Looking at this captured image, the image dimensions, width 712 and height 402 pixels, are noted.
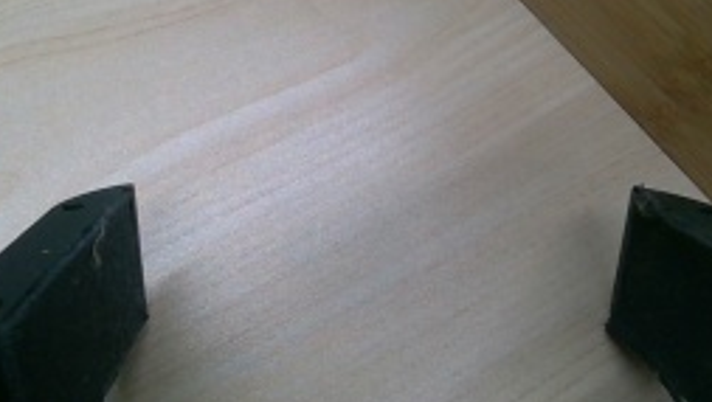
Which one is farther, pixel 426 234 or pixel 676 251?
pixel 426 234

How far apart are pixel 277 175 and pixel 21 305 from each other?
58 millimetres

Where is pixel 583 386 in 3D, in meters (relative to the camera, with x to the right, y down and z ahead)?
(0.036, 0.029, 0.098)

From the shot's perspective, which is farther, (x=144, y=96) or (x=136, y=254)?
(x=144, y=96)

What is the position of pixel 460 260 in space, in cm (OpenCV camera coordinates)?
(1.8, 1.0, 10.7)

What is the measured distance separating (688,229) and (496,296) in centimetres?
3.4

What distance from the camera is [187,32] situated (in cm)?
12.9

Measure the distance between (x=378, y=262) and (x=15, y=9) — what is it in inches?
3.88

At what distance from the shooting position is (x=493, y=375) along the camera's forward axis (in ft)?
0.322

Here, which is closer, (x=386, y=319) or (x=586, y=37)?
(x=386, y=319)

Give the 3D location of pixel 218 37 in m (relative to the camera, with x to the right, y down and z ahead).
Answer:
(-0.030, -0.035, 0.128)

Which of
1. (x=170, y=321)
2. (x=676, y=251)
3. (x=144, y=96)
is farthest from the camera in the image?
(x=144, y=96)

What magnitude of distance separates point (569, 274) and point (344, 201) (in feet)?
0.135

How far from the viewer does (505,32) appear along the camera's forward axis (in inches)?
5.20

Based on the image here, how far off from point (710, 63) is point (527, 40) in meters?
0.038

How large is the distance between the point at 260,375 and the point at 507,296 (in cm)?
4.3

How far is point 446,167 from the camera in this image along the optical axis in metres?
0.116

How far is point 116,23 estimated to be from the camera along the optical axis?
129 millimetres

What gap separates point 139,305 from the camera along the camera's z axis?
0.317 ft

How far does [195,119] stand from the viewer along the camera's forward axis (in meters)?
0.118

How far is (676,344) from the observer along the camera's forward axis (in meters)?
0.079

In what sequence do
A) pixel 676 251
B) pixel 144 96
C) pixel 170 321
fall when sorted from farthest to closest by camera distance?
pixel 144 96
pixel 170 321
pixel 676 251

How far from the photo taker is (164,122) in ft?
0.387
